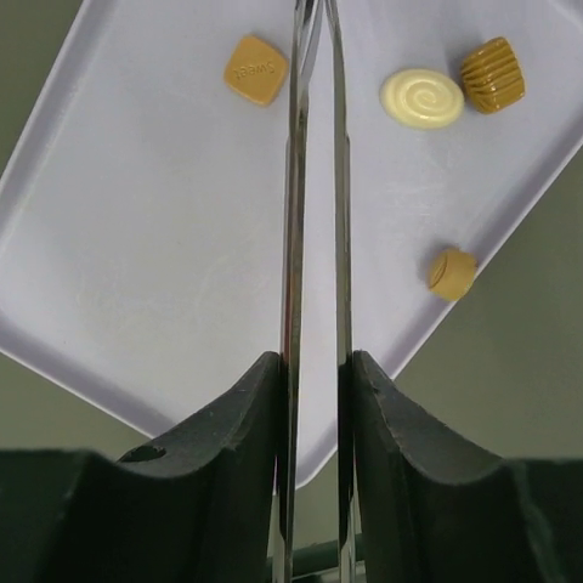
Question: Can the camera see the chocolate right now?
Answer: Yes.

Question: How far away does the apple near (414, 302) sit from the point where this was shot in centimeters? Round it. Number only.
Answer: Can't see any apple.

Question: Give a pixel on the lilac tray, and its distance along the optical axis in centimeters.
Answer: (122, 279), 25 cm

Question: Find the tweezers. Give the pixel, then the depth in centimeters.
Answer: (295, 182), 24 cm

